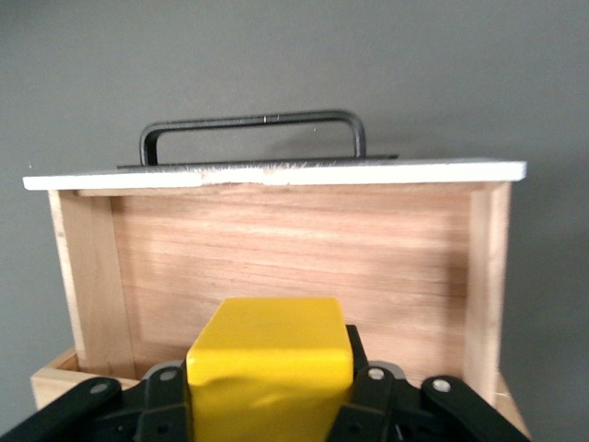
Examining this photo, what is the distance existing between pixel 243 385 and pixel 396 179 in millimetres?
129

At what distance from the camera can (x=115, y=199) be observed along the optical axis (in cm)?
30.5

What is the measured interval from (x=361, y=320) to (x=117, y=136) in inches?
13.72

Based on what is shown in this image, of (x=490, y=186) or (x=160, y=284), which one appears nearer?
(x=490, y=186)

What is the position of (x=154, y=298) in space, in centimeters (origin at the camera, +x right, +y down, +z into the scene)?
(-12.8, 6.9, 31.9)

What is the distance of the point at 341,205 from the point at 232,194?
0.086m

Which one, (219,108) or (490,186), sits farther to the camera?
(219,108)

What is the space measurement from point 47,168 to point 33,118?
63mm

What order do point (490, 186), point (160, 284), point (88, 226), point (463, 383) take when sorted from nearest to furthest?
1. point (463, 383)
2. point (490, 186)
3. point (88, 226)
4. point (160, 284)

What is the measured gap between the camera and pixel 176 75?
0.388 m

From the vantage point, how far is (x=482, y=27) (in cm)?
32.1

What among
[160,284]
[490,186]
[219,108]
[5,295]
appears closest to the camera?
[490,186]

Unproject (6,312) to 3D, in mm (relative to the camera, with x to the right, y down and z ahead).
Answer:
(-431, 134, 524)

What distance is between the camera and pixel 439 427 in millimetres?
99

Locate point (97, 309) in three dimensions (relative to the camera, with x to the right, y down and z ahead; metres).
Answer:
(-0.169, 0.074, 0.300)

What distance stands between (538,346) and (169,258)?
1.283 feet

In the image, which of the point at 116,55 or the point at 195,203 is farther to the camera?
the point at 116,55

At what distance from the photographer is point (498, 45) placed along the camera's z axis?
0.322m

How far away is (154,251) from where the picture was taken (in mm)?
308

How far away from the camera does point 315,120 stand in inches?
8.92

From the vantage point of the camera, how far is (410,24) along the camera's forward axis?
1.088ft

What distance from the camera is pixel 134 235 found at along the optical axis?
309 millimetres
